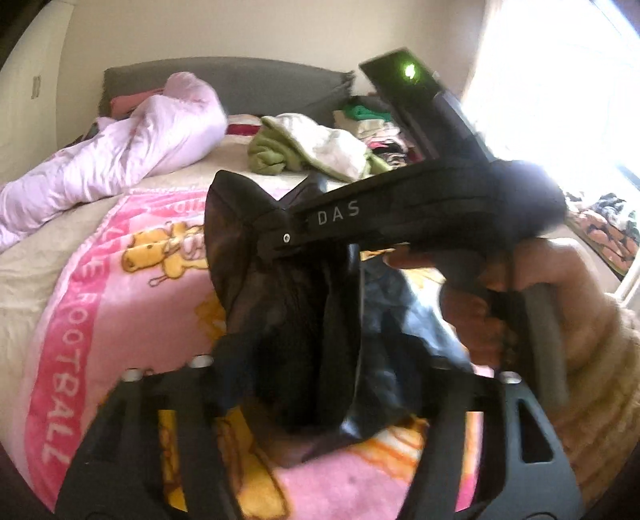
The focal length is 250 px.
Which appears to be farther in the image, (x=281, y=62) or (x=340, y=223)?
(x=281, y=62)

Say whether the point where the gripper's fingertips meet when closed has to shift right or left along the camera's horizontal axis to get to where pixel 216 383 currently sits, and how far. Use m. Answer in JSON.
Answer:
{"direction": "left", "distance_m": 0.036}

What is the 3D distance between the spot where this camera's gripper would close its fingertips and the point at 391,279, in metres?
0.266

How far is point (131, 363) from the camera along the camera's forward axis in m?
0.215

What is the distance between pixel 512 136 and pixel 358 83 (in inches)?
57.01

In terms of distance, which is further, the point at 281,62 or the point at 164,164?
the point at 281,62

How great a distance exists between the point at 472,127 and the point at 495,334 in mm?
94

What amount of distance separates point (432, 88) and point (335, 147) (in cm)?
92.1

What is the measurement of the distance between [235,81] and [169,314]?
1860mm

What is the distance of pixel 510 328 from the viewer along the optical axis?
0.282 ft

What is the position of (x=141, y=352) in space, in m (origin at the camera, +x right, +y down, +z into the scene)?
(-0.225, 0.122, 0.232)

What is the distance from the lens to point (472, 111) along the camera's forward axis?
139.0 centimetres

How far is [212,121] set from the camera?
840mm

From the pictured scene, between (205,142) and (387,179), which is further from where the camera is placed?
(205,142)

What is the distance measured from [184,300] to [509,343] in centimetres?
37.4

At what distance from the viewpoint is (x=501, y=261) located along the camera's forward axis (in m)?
0.086

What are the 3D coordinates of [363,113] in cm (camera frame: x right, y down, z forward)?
(31.1, -100.9, 153.3)

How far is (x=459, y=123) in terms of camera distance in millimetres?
80

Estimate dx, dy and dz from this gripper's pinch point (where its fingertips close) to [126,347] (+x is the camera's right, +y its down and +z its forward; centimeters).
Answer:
(-24.8, 8.4, 9.8)

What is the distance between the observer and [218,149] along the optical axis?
1084mm

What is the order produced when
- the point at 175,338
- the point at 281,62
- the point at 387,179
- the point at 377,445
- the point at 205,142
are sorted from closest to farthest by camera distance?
the point at 387,179 < the point at 377,445 < the point at 175,338 < the point at 205,142 < the point at 281,62

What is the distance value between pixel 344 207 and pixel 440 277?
488mm

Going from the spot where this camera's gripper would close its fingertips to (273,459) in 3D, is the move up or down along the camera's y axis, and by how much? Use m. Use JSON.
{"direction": "down", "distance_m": 0.166}

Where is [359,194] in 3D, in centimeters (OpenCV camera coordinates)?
(1.5, -2.3, 8.9)

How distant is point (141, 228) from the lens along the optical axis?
42.3 centimetres

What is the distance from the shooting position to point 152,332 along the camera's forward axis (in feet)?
0.858

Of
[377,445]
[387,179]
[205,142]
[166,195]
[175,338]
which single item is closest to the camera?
[387,179]
